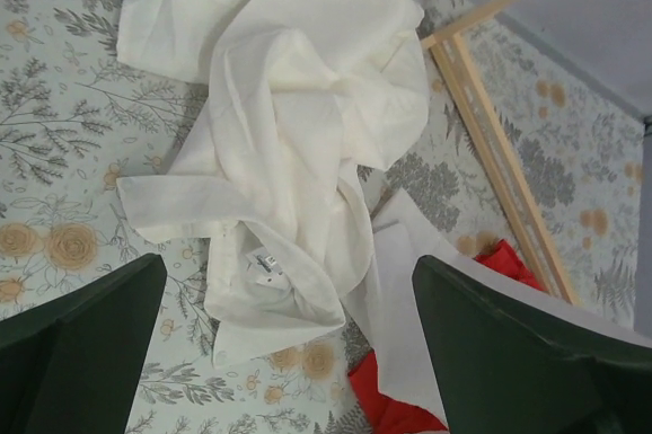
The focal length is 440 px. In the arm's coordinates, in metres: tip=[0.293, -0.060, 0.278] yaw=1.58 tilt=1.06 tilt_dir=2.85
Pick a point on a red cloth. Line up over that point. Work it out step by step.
Red cloth: pixel (391, 417)
Spot straight below the gripper: (149, 257)
Gap right in the picture ≈ 0.254 m
Gap up in the picture ≈ -0.172 m
Picture right, in the arm's axes = (cos(yaw), sin(yaw)) = (cos(1.58), sin(1.58)) = (-0.009, 1.000)
Picture up, in the arm's axes = (-sin(yaw), cos(yaw)) = (-1.000, -0.009)
Move = gap right × picture right + gap up × picture up = 0.254 × (-0.009, 1.000) + (-0.172) × (-1.000, -0.009) = (0.170, 0.256) m
New position = tip + move = (0.293, -0.060) + (0.170, 0.256) = (0.463, 0.196) m
Distance to move = √(0.170² + 0.256²) = 0.307 m
Lined up already (within 0.02 m)? 0.307 ≥ 0.02, so no
